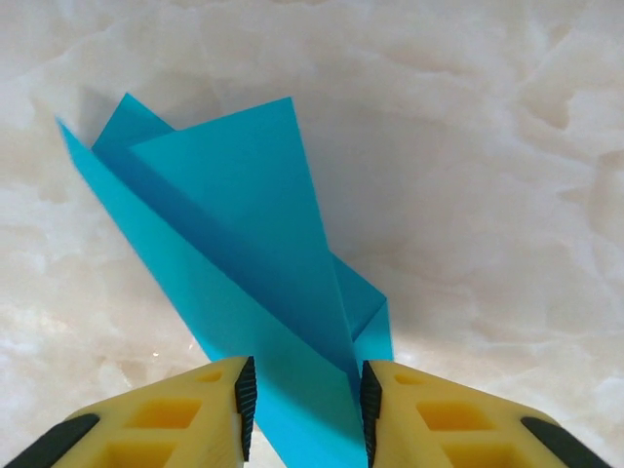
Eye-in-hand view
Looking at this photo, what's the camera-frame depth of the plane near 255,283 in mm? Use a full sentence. The photo places the plane near 255,283 at a depth of 108 millimetres.
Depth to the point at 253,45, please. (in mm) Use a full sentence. The point at 253,45 sits 103 millimetres from the camera.
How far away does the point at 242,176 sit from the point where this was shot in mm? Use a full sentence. The z-distance from the camera to the point at 242,176 is 105 millimetres.
